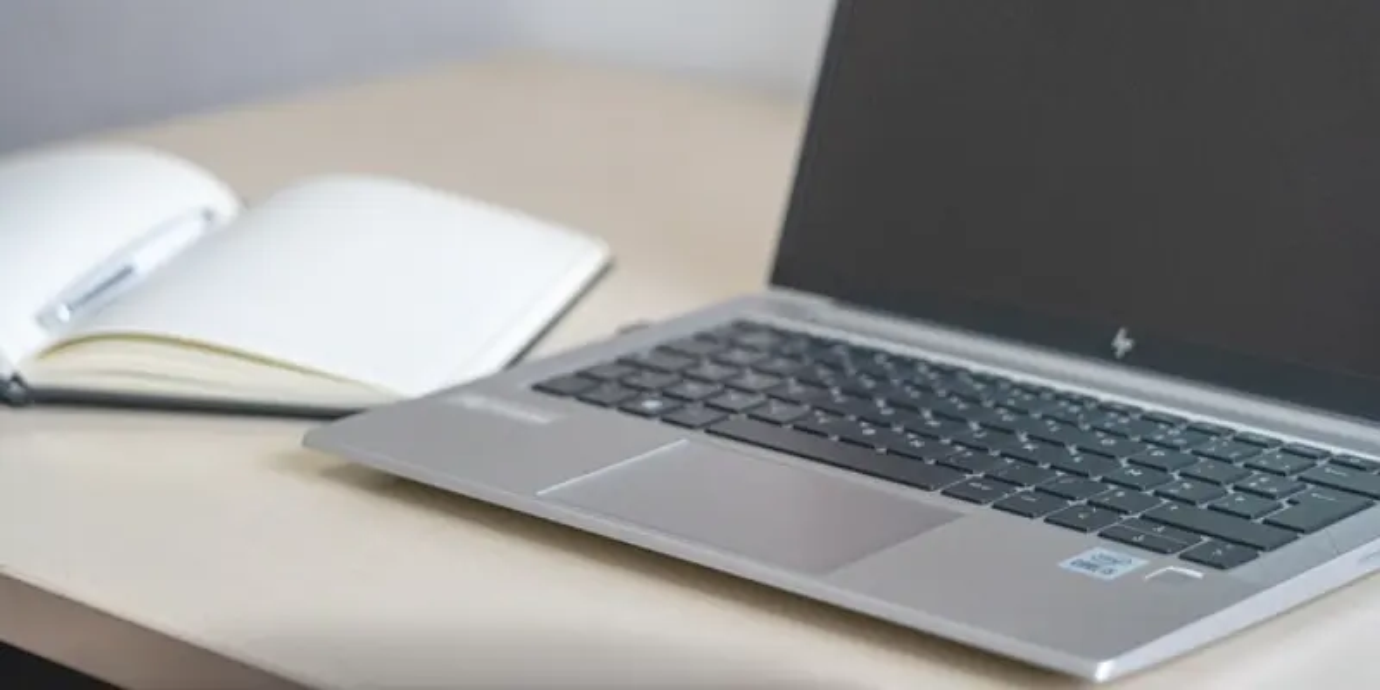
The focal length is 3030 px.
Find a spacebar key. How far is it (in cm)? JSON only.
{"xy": [839, 454], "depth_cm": 86.9}
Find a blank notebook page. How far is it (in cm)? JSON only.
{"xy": [364, 285], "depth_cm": 98.2}
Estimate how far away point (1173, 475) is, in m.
0.843
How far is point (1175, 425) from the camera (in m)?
0.885
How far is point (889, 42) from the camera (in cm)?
101.4
